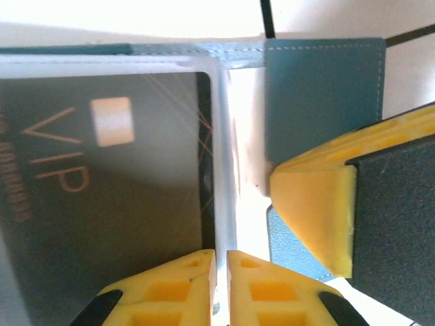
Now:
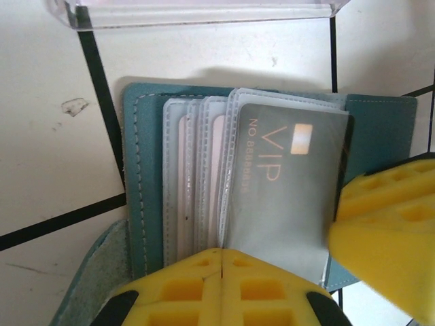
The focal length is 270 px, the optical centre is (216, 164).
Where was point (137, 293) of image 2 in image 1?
on the gripper
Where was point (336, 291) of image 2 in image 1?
hidden
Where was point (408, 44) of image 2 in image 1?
out of view
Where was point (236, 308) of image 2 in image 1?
on the gripper
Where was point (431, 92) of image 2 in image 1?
out of view
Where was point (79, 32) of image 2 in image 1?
out of view
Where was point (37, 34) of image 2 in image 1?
out of view
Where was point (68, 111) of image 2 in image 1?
out of view
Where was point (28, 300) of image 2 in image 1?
out of view
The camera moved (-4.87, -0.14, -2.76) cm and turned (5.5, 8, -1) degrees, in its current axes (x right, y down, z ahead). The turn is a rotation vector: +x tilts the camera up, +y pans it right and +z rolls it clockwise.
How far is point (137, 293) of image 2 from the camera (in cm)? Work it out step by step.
In image 1: it moves with the camera, so can't triangulate
Estimated depth ≈ 6.2 cm
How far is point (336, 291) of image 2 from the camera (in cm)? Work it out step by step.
In image 1: hidden, so can't triangulate
Estimated depth ≈ 16.0 cm
